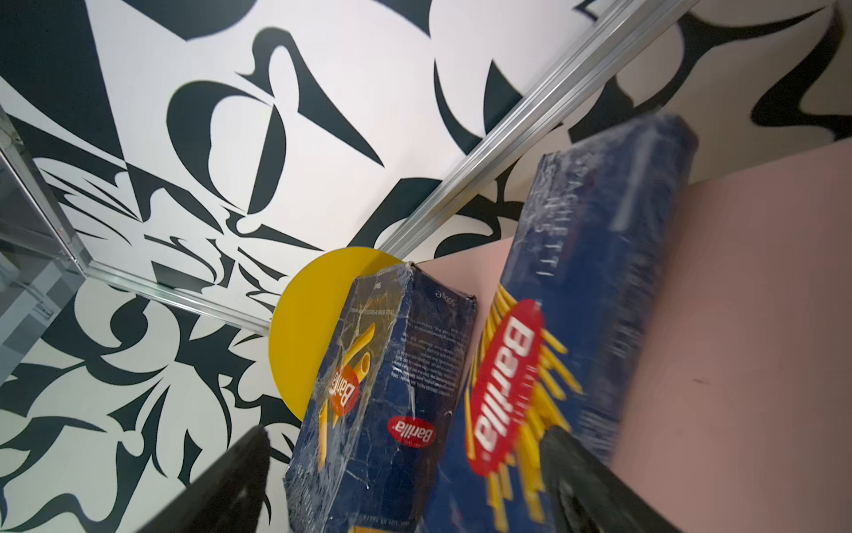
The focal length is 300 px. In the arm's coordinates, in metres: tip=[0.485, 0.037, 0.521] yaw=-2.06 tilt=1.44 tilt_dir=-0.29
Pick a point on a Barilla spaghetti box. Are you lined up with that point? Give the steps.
Barilla spaghetti box: pixel (551, 369)
Going straight down, the gripper lands at: (591, 492)
Gap right in the picture ≈ 0.021 m, after correcting for the viewing angle (in raw pixels, the point is left of the landing spot)
Gap up in the picture ≈ 0.036 m
Picture right, in the arm's axes = (cos(yaw), sin(yaw)) = (cos(-2.06), sin(-2.06)) = (-0.470, -0.883)
Picture up, in the arm's axes = (-sin(yaw), cos(yaw)) = (0.883, -0.470)
Move = gap right × picture right + gap up × picture up = 0.021 × (-0.470, -0.883) + 0.036 × (0.883, -0.470) = (0.022, -0.035) m
New position = tip + move = (0.485, 0.037) + (0.022, -0.035) = (0.507, 0.002) m
Length of the move = √(0.022² + (-0.035)²) = 0.041 m
Lined up (within 0.02 m)? 0.041 ≥ 0.02, so no
